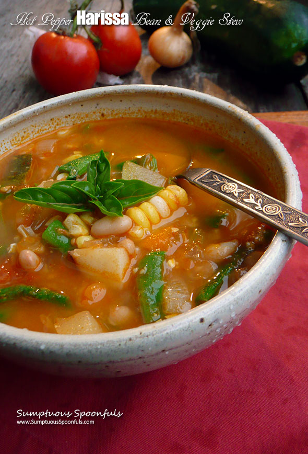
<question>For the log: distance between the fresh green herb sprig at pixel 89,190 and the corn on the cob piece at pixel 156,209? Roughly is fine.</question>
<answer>0.03 m</answer>
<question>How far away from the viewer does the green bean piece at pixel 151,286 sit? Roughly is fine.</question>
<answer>0.24 m</answer>
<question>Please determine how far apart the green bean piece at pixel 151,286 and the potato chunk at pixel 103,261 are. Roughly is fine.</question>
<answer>0.02 m</answer>
